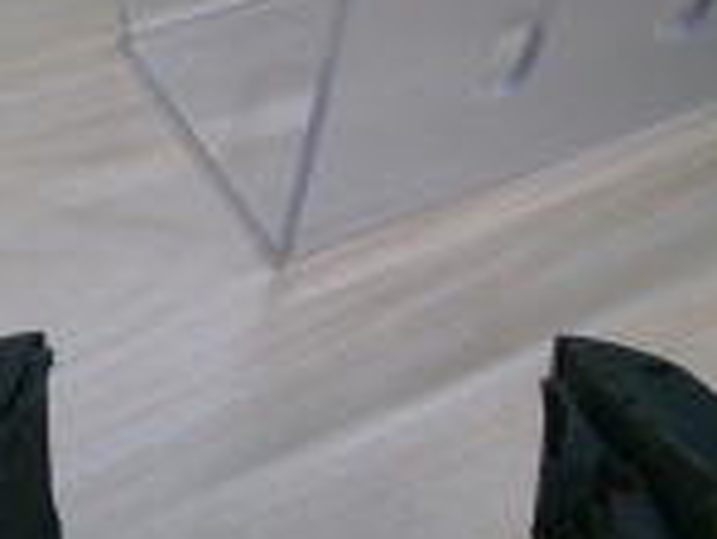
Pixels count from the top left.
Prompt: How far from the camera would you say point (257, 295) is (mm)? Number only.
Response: 183

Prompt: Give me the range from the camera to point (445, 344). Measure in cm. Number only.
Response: 18.5

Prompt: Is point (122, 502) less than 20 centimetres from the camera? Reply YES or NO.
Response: YES

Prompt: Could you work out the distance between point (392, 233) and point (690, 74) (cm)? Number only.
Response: 6.8

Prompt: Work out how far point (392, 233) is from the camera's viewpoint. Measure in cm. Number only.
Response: 19.8

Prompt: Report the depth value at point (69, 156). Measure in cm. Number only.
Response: 19.5

